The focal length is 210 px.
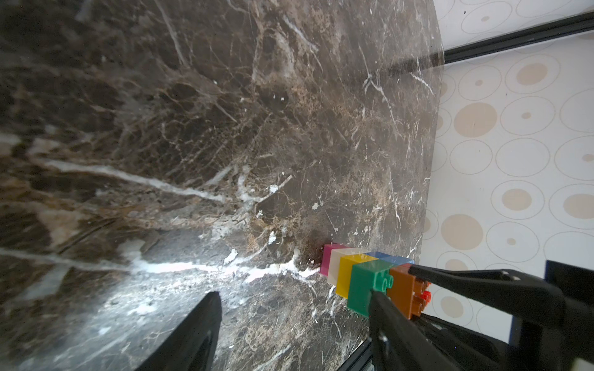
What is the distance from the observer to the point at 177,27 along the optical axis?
11.2 centimetres

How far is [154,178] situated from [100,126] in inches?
1.19

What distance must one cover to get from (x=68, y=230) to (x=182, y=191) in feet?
0.155

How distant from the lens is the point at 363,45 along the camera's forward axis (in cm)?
26.7

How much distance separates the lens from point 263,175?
165mm

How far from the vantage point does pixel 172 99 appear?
0.371ft

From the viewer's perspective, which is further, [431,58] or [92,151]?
[431,58]

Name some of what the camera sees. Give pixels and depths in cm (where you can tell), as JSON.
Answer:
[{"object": "blue brick", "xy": [377, 254]}, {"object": "pink brick", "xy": [327, 258]}, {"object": "yellow brick", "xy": [348, 277], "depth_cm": 17.2}]

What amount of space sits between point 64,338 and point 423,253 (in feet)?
2.768

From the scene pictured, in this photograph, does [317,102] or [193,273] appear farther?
[317,102]

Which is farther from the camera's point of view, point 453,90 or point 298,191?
point 453,90

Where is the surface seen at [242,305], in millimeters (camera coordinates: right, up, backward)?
(-40, -87, -161)

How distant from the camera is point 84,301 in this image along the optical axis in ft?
0.309

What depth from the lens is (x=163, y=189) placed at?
0.114 meters

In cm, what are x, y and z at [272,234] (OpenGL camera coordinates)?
(-1.9, -3.9, -17.7)

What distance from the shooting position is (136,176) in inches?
4.11

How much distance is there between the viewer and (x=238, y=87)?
0.142m

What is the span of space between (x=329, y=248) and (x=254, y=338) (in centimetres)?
10.6
